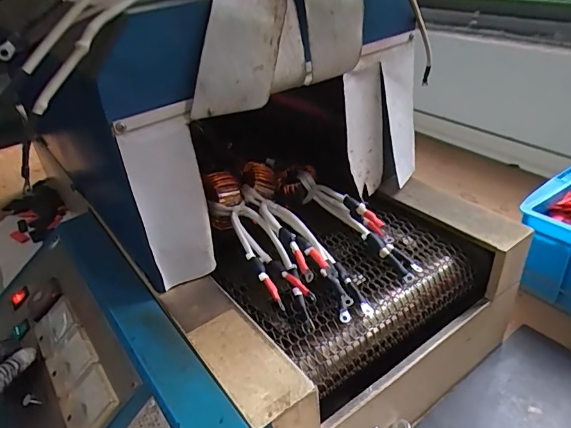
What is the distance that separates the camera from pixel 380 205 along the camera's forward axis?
0.691 metres

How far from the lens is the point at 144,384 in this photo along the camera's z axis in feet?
1.452

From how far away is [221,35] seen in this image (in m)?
0.451

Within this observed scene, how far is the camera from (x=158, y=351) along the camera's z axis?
479mm

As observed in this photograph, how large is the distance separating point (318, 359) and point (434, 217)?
28.8 centimetres

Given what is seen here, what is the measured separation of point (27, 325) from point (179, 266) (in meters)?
0.246

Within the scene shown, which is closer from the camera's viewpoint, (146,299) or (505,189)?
(146,299)

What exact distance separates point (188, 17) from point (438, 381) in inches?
22.27

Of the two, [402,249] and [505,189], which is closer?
[402,249]

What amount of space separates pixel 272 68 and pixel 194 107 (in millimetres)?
93

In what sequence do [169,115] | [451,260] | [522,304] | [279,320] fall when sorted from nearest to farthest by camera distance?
[169,115] → [279,320] → [451,260] → [522,304]

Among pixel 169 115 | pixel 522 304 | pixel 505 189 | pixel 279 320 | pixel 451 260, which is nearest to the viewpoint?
pixel 169 115

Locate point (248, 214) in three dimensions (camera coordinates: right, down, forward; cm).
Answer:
(-5.2, 0.1, 62.5)

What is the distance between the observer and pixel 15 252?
1019mm

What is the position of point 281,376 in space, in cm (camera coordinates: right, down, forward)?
(-0.4, 15.9, 42.8)

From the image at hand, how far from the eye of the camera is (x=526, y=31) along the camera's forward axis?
3.651 ft

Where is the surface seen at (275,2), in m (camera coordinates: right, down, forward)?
(-0.010, -0.229, 0.478)

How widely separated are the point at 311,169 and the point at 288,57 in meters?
0.252

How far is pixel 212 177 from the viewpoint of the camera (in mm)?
633

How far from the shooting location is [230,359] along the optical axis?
45.7cm

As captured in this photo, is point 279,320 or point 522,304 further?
point 522,304

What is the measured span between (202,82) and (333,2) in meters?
0.186

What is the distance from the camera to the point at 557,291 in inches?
29.53
